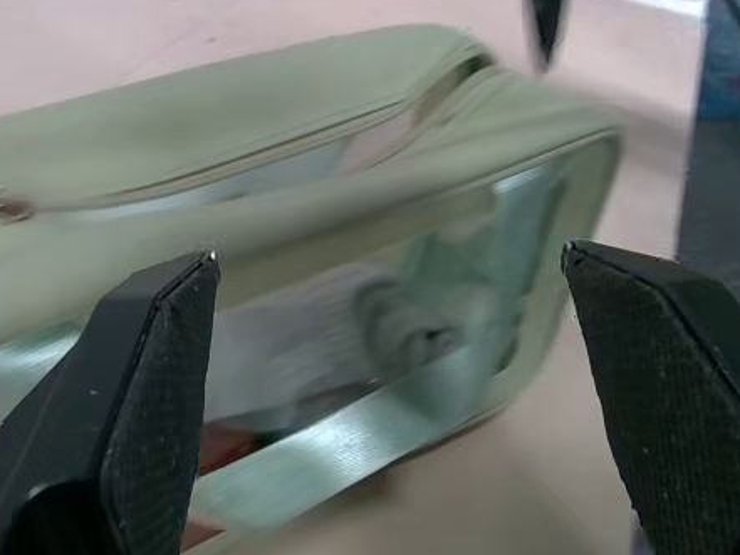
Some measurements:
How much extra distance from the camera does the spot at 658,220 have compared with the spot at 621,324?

~31.5 cm

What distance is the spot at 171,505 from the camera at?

~7.6 cm

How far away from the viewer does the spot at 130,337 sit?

~7.1 cm

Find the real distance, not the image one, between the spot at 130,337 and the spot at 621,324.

~6.0 cm

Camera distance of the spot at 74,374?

~6.7 cm

